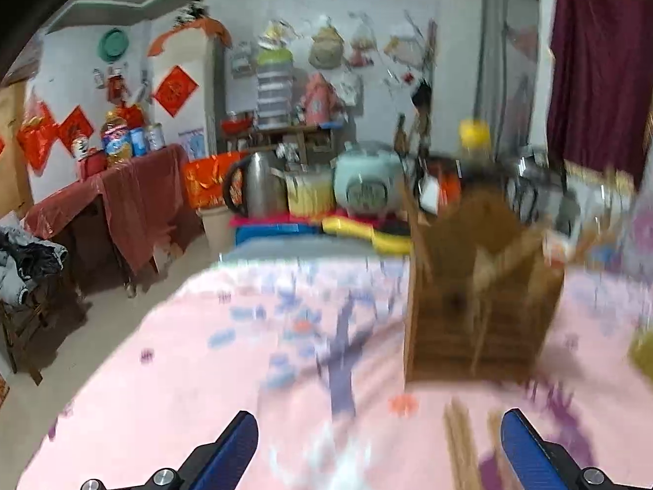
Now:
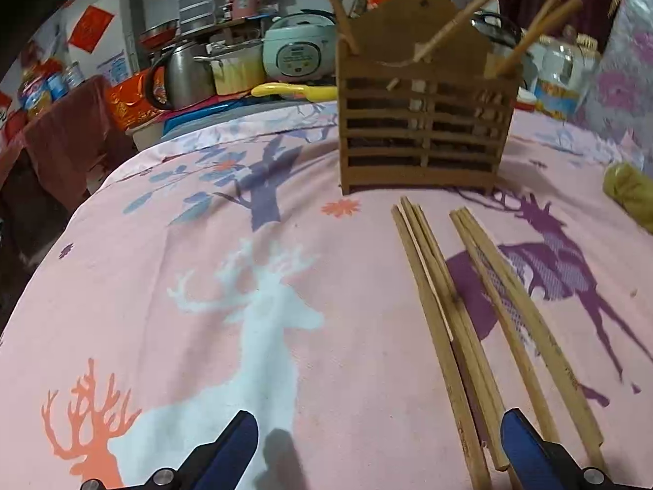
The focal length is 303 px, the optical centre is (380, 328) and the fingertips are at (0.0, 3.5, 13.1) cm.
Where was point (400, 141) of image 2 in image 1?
[457, 344]
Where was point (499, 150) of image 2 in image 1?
[538, 348]
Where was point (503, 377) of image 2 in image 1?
out of view
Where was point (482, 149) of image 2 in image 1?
[524, 349]
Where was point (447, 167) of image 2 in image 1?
[492, 364]
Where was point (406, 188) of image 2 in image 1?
[457, 381]
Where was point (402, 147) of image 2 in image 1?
[458, 348]
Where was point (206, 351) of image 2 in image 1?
out of view
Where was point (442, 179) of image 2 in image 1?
[487, 375]
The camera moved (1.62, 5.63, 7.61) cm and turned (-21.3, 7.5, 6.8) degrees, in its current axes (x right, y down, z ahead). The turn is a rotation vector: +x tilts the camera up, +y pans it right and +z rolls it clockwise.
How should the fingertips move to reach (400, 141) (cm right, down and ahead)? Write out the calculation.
In image 1: (457, 344)
Lens distortion: too large to triangulate
Estimated depth ≈ 20.9 cm
Right of the camera ≈ 1.6 cm
Down from the camera ≈ -15.0 cm
From the fingertips = (right, down, depth) - fingertips = (1.6, -15.0, 20.9) - (0.0, 3.5, 13.1) = (1.6, -18.5, 7.8) cm
Between the fingers? no
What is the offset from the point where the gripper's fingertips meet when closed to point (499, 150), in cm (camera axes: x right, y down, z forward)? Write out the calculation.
In image 1: (538, 348)
Lens distortion: too large to triangulate
Estimated depth ≈ 21.8 cm
Right of the camera ≈ 10.4 cm
Down from the camera ≈ -15.6 cm
From the fingertips = (right, down, depth) - fingertips = (10.4, -15.6, 21.8) - (0.0, 3.5, 13.1) = (10.4, -19.1, 8.7) cm
Between the fingers? no
